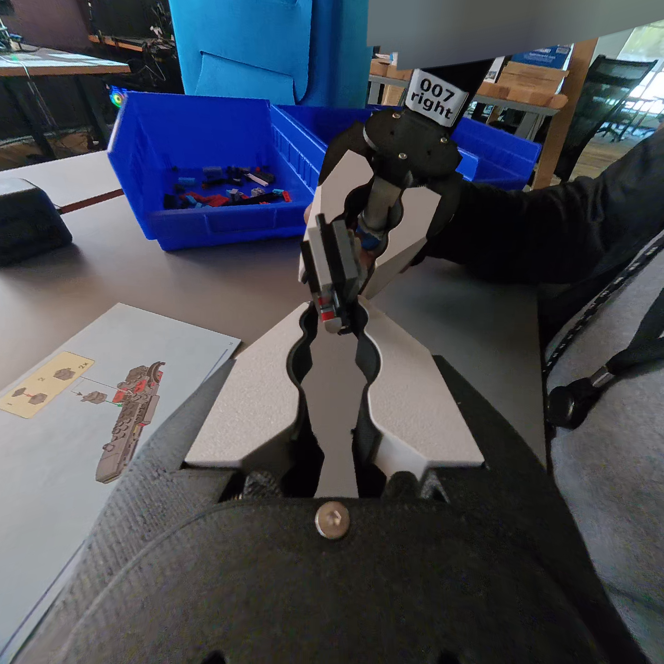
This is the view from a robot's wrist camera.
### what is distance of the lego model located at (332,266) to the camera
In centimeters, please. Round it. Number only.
9

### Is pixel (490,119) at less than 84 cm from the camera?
No

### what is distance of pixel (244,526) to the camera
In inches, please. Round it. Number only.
2

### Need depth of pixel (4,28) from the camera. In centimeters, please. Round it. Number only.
143

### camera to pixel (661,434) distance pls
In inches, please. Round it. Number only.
6

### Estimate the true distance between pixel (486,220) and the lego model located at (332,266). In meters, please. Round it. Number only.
0.30

